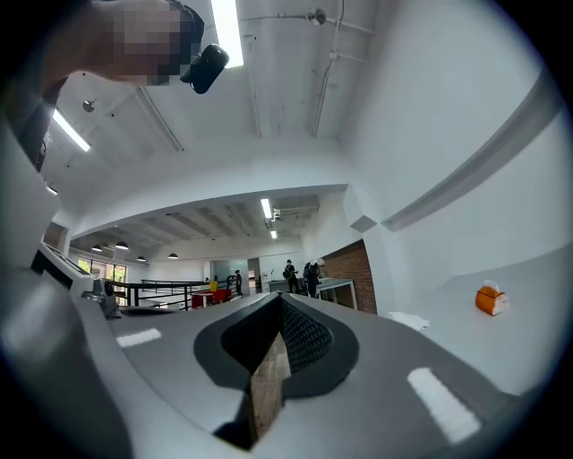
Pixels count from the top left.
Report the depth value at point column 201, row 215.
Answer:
I'd estimate 460 cm.
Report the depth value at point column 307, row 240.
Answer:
I'd estimate 630 cm.
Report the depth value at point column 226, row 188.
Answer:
I'd estimate 178 cm.
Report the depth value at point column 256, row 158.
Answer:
I'd estimate 195 cm.
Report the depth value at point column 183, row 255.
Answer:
I'd estimate 586 cm.
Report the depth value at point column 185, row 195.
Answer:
I'd estimate 175 cm.
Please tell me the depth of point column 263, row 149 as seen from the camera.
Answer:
It's roughly 201 cm from the lens.
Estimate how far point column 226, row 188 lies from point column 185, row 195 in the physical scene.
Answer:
About 67 cm.
